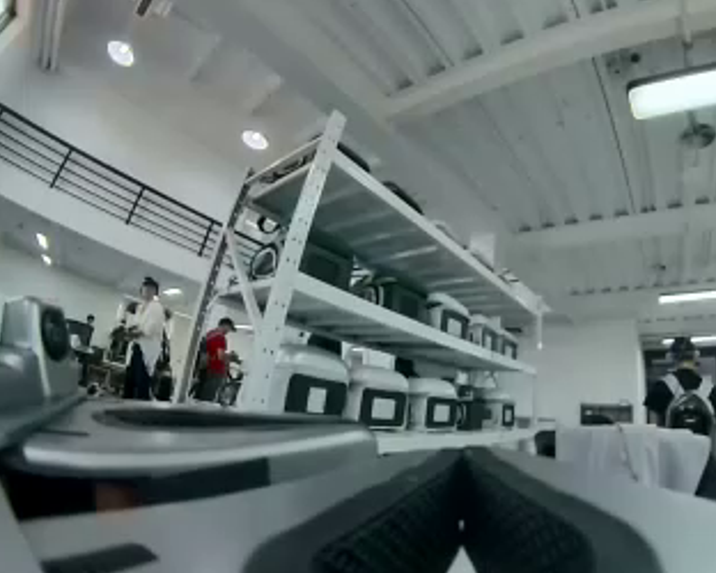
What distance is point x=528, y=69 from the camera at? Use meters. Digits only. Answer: 1.316
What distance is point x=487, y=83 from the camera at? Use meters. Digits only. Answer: 1.478
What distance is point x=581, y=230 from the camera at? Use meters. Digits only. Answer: 2.600
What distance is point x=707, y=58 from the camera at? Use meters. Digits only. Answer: 0.920
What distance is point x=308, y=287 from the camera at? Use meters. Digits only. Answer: 1.014
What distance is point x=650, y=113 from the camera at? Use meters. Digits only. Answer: 1.085
